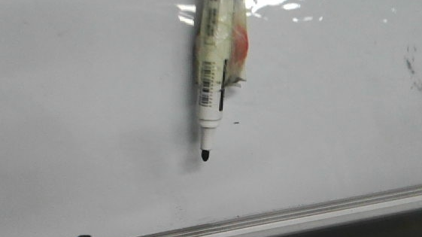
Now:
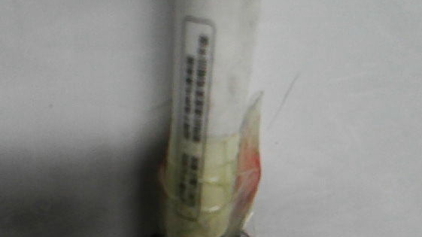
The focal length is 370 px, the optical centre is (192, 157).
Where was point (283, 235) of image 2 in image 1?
[257, 103]
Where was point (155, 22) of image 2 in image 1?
out of view
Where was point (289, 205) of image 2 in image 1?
[259, 80]
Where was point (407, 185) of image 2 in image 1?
[324, 75]
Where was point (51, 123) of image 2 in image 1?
[147, 11]
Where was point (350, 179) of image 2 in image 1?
[292, 67]
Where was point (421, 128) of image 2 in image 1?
[325, 37]
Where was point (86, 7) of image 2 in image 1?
out of view
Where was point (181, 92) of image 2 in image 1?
out of view
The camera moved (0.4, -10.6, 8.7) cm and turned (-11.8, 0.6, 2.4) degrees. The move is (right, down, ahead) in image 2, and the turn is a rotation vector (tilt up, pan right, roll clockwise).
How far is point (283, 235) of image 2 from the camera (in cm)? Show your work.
Match in image 1: (257, 103)
Lens distortion: small
Corrected for the turn = (257, 103) rotated by (11.8, -0.6, -2.4) degrees = (252, 19)
Disparity in y = 19 - 235 = -216 px
Pixels from centre = 19 - 157 = -138 px
Depth = (focal length * move down - pixels from centre * move ahead) / disparity = (370 * (-10.6) - (-138) * 8.7) / (-216) = (-3922 - (-1200.6)) / (-216) = -2721.4 / (-216) = 12.6 cm
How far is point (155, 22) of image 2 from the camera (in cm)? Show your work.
Match in image 1: out of view, so can't triangulate
Estimated depth: about 8.0 cm
